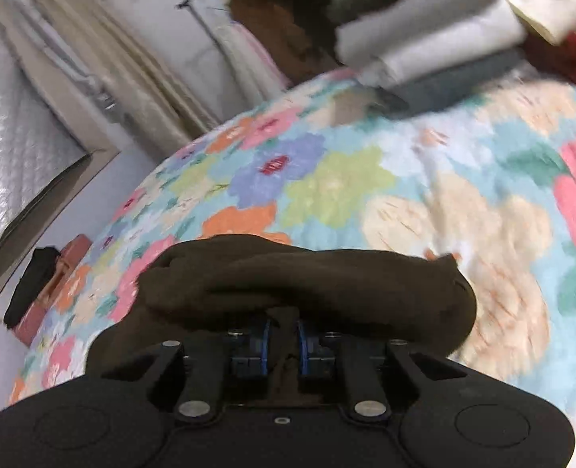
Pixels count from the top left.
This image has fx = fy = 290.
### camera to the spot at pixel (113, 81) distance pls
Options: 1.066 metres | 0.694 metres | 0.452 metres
1.066 metres

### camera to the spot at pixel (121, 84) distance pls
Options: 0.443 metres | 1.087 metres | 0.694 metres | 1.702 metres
1.087 metres

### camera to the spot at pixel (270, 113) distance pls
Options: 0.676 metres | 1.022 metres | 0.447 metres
0.676 metres

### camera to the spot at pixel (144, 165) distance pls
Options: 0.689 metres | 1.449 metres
1.449 metres

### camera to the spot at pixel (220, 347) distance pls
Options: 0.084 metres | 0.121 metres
0.084 metres

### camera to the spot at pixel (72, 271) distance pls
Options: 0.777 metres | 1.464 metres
0.777 metres

